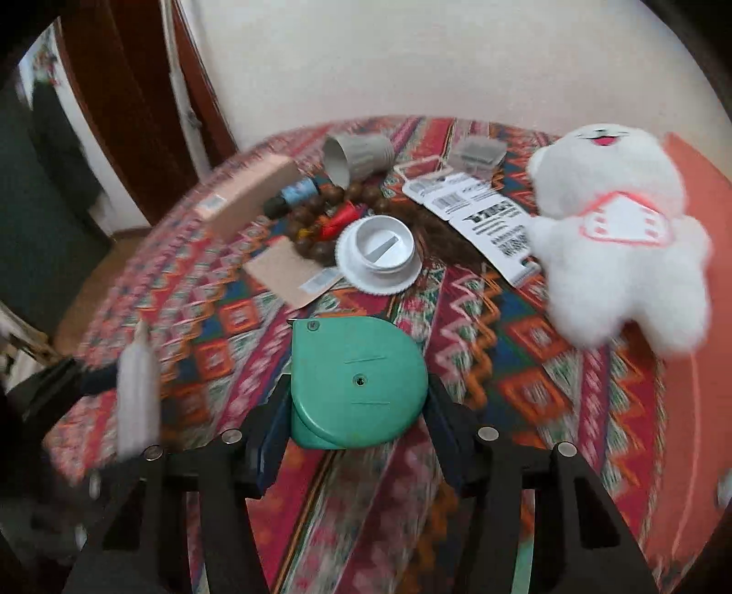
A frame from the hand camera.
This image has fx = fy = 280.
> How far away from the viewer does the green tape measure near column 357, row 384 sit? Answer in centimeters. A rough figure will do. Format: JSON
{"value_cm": 10}
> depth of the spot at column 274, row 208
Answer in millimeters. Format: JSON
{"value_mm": 261}
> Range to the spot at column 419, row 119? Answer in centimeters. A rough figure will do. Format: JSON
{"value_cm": 39}
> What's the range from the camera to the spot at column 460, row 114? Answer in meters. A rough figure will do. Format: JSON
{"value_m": 0.43}
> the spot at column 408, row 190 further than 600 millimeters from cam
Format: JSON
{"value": false}
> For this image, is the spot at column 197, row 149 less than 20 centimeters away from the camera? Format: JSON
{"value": false}
